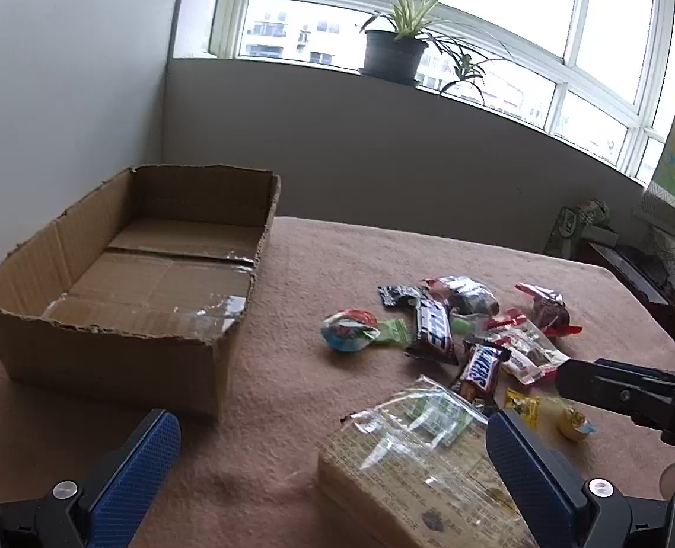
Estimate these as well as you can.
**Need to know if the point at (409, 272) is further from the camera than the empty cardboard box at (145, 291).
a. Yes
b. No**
a

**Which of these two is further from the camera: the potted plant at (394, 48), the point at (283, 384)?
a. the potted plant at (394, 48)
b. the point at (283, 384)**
a

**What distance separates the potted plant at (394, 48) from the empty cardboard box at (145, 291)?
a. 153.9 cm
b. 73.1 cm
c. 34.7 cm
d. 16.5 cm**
b

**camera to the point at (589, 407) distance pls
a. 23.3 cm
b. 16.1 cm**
a

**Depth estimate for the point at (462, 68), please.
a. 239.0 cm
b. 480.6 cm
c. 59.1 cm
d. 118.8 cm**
c

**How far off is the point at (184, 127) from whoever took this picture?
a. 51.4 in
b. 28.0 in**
b

